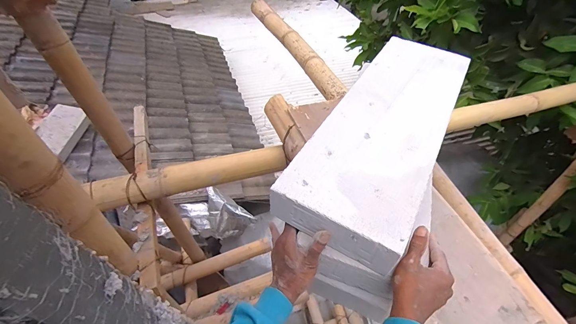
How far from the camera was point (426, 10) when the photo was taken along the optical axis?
1.344 m

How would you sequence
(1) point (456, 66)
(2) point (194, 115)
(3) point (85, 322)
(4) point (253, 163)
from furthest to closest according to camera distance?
(2) point (194, 115)
(4) point (253, 163)
(1) point (456, 66)
(3) point (85, 322)

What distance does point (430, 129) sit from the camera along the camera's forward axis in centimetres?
53.0

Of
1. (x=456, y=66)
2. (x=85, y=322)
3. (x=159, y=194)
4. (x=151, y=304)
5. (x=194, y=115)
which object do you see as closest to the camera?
(x=85, y=322)

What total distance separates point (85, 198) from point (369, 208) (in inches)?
19.39

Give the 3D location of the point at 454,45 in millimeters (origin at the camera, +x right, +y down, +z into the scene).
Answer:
(877, -616, 1552)

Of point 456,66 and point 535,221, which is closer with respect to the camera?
point 456,66

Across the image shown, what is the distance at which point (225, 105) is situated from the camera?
2.788 m

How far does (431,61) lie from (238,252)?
1.430m

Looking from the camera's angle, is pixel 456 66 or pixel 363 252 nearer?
pixel 363 252

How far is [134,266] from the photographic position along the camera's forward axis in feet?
2.240

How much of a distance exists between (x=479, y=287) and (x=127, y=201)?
85.3cm

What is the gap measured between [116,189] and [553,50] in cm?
182.1

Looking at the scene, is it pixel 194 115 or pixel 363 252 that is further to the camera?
pixel 194 115

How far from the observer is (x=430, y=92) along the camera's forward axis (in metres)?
0.610

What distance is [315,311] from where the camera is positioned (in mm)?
2195

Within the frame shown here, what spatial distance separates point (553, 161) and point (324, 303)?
1.899 meters

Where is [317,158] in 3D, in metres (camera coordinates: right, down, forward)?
(0.047, -0.006, 0.475)

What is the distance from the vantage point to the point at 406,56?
0.710 metres

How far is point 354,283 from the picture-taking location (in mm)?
469

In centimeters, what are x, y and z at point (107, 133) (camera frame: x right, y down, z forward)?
(-60.8, -9.6, 99.3)

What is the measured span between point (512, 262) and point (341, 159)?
0.507m

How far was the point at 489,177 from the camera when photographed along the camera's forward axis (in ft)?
7.936
